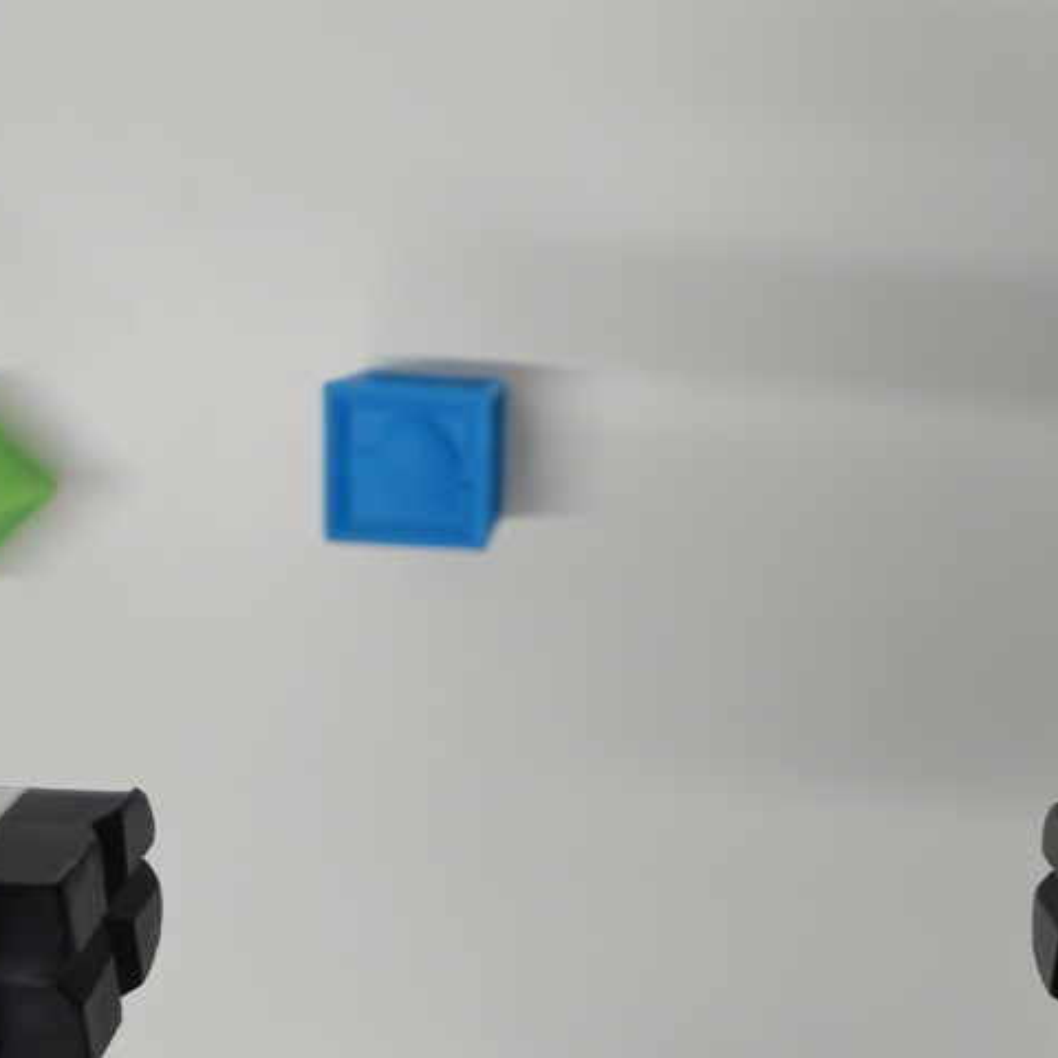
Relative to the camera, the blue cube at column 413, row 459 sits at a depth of 36.7 cm.
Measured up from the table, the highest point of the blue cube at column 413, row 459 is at 5.0 cm.
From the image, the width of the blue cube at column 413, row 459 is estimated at 5.7 cm.
